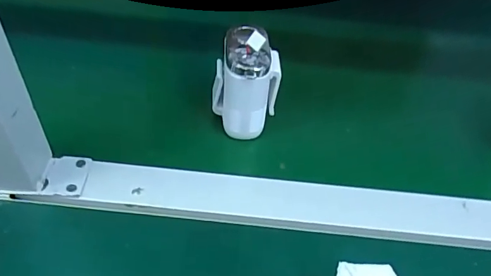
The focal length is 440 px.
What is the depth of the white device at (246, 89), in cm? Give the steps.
Edge pixels: (255, 26), (238, 139)
True size ≈ 9.7 cm
Apparent size = √((255 - 238)² + (139 - 26)²) = 114 px
Depth = focal length × true size / apparent size = 440 × 9.7 / 114 = 37.4 cm
